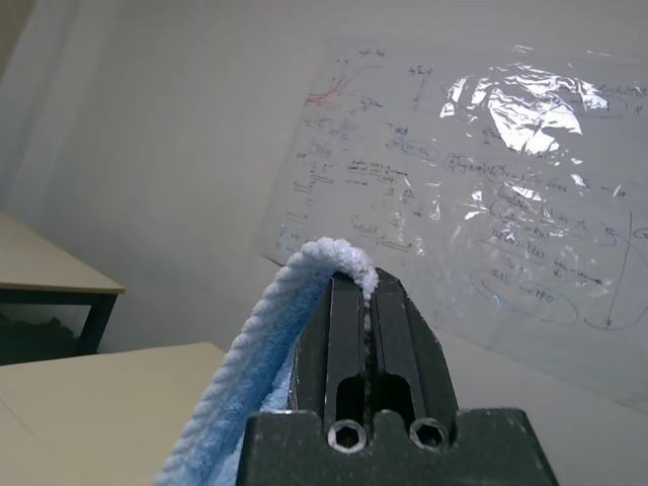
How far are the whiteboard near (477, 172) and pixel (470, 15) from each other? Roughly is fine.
486 mm
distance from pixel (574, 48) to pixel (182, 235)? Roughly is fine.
1378 mm
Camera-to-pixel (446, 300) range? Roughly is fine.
1091 mm
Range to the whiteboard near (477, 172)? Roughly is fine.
1105 mm
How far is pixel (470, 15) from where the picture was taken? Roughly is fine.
1172 mm
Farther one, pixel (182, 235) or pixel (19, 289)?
pixel (182, 235)
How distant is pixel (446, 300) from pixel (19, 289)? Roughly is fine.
1206 mm
